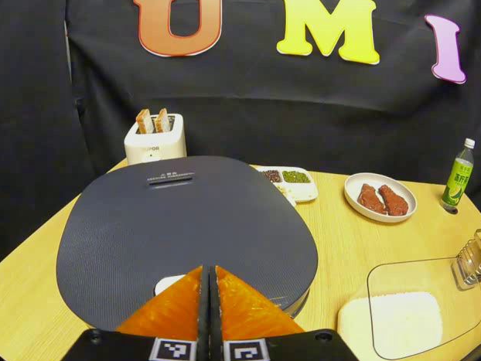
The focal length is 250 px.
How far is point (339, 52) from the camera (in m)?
0.61
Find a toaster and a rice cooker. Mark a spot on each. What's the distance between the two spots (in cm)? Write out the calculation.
Toaster: at (155, 140), depth ≈ 45.1 cm
Rice cooker: at (182, 229), depth ≈ 18.5 cm
Difference across the image ≈ 15.3 cm
Depth difference = 45.1 − 18.5 = 26.6 cm
Distance = √(difference across the image² + depth difference²) = √(15.3² + 26.6²) = 30.7 cm
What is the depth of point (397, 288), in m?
0.26
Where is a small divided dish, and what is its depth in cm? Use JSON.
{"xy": [290, 181], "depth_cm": 58.9}
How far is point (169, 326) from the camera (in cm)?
7.9
